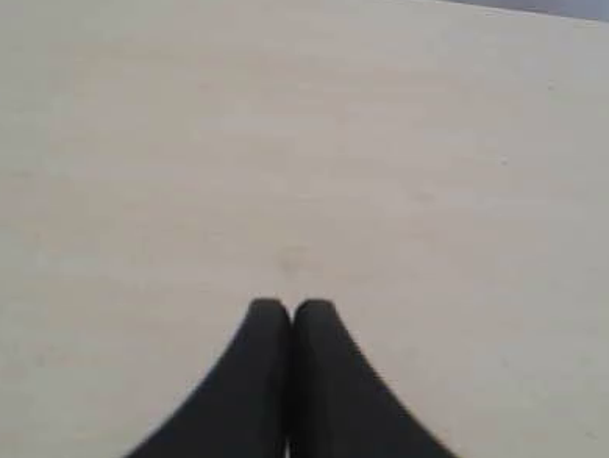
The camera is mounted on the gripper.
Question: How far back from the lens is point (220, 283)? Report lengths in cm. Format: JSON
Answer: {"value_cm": 36.9}

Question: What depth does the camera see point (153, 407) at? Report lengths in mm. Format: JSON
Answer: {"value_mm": 311}

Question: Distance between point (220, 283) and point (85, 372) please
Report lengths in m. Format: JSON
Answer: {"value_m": 0.078}

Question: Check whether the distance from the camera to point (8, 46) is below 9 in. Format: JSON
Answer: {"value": false}

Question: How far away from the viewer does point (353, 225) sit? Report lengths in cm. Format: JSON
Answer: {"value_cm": 42.2}

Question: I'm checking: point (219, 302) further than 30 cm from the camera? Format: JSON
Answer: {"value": true}

